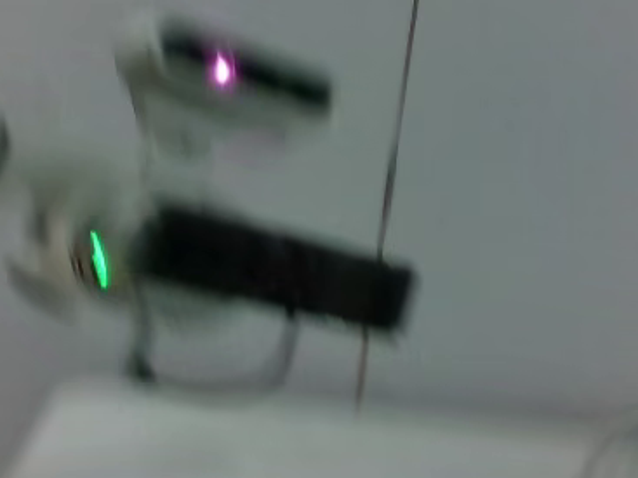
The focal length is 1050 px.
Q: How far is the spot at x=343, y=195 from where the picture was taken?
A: Looks like 70.2 cm.
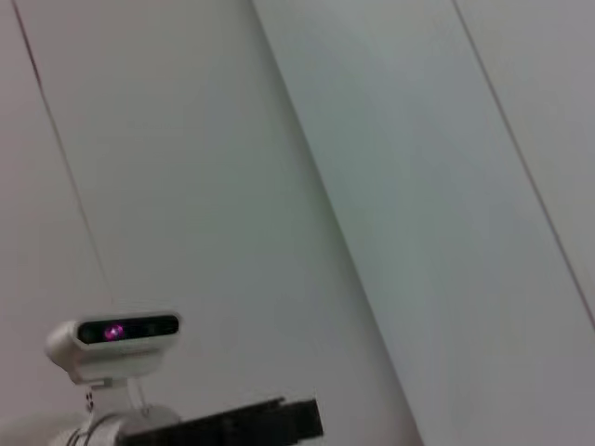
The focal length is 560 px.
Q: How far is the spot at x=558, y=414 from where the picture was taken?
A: Looks like 59.0 cm.
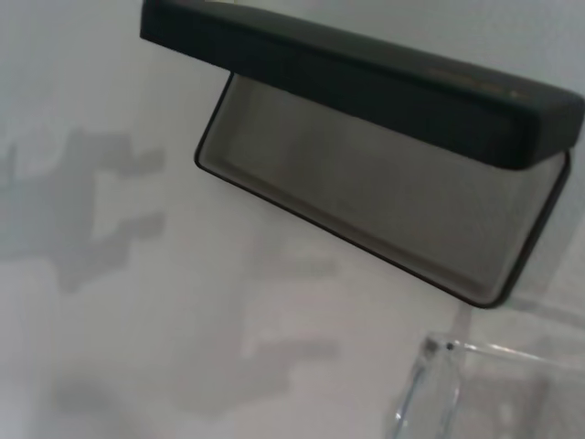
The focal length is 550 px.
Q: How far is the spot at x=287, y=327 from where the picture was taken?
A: Looks like 24.0 cm.
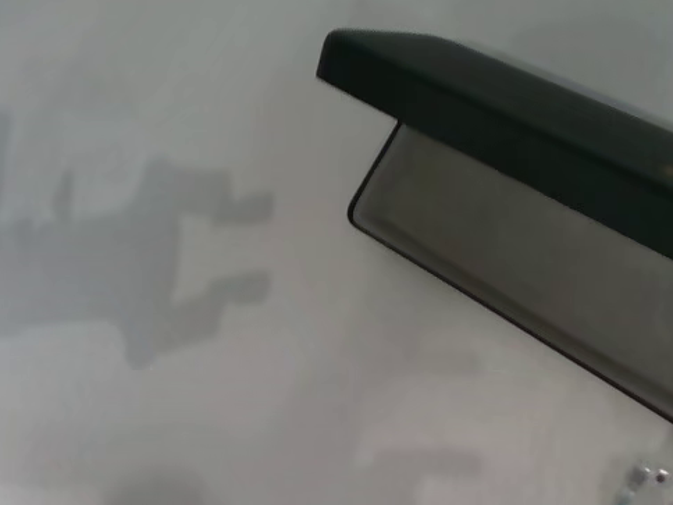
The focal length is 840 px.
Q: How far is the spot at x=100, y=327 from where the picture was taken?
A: Looks like 40.9 cm.
